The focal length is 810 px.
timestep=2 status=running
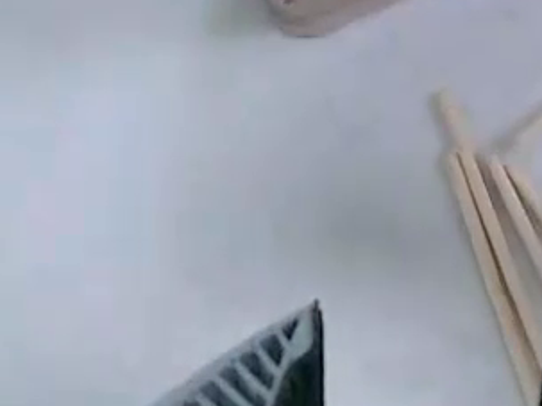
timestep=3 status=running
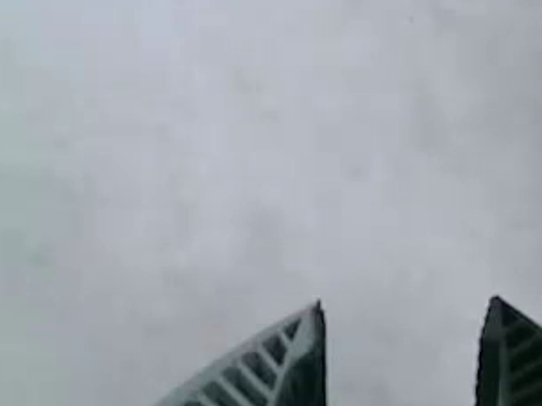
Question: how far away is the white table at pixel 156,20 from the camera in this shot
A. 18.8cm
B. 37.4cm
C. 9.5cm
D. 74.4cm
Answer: A. 18.8cm

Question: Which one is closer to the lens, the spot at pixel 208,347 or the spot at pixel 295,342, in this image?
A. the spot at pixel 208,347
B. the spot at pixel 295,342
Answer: B. the spot at pixel 295,342

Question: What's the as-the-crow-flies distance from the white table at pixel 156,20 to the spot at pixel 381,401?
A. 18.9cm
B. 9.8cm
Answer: B. 9.8cm

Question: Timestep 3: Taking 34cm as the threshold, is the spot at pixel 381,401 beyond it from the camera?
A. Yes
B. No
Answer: B. No

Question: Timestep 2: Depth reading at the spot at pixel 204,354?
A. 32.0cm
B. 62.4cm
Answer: A. 32.0cm

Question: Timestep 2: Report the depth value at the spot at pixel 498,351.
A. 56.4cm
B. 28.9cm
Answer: B. 28.9cm

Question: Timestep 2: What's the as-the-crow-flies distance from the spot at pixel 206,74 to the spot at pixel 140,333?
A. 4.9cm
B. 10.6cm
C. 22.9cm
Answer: B. 10.6cm

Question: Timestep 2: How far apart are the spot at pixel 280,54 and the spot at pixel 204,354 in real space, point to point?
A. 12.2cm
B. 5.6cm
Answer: A. 12.2cm

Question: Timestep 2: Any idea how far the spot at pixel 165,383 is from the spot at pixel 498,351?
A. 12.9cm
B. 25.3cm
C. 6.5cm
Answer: A. 12.9cm

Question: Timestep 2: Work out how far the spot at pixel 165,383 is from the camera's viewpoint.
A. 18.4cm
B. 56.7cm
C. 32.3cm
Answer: C. 32.3cm

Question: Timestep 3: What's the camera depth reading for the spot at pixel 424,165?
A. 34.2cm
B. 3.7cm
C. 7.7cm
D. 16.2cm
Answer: D. 16.2cm

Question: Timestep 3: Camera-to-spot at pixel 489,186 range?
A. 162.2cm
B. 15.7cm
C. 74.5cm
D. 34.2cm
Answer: B. 15.7cm

